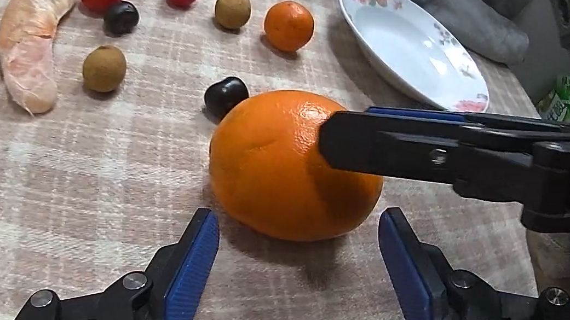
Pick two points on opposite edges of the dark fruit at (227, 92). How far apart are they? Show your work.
Physical size: about 2.4 cm
Endpoints: (207, 109), (242, 81)
Apparent size = sqrt((242 - 207)^2 + (109 - 81)^2) = 45 px
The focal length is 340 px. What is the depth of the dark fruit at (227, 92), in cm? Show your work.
Depth = focal length * physical size / apparent size = 340 * 2.4 / 45 = 18.1 cm
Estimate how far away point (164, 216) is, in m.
0.136
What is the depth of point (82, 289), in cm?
10.0
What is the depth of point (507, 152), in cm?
7.2
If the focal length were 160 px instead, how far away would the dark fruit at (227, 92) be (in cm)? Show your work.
Depth = focal length * physical size / apparent size = 160 * 2.4 / 45 = 8.5 cm
